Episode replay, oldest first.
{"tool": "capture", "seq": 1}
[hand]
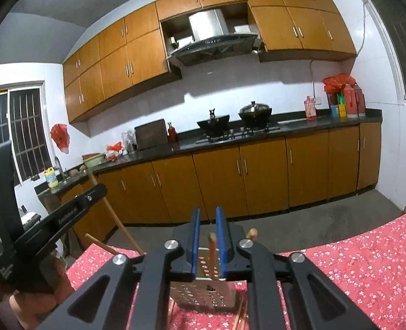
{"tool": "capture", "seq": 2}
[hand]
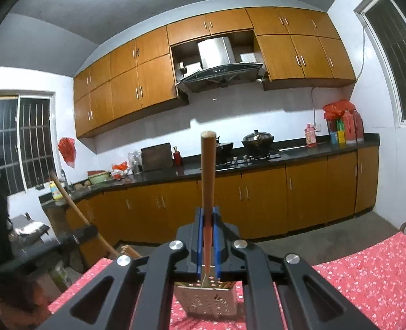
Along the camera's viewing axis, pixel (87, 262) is 1.20 m out.
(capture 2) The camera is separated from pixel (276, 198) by 1.34 m.
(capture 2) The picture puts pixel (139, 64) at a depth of 1.56 m.
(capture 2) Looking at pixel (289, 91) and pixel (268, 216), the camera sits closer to pixel (268, 216).
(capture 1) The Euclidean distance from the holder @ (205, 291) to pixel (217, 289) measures 0.02 m.
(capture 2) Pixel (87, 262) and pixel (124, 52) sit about 2.37 m from each other.
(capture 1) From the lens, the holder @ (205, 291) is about 0.22 m away.
